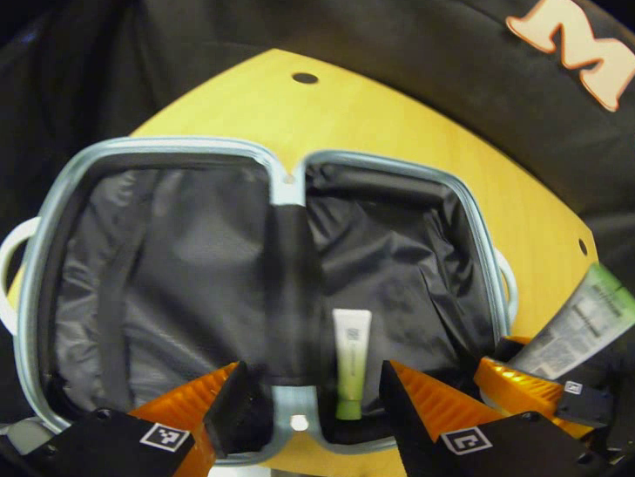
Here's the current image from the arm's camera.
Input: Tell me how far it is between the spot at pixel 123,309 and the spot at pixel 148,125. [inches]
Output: approx. 12.2 inches
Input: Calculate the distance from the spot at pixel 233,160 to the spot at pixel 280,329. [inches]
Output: approx. 7.5 inches
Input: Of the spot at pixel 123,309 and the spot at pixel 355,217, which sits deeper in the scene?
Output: the spot at pixel 355,217
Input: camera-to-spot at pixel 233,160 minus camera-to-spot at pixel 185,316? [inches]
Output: approx. 2.8 inches
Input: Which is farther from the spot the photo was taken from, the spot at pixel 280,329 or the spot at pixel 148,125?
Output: the spot at pixel 148,125
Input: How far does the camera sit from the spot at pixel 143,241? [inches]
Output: approx. 8.5 inches
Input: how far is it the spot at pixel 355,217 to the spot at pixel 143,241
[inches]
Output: approx. 9.0 inches
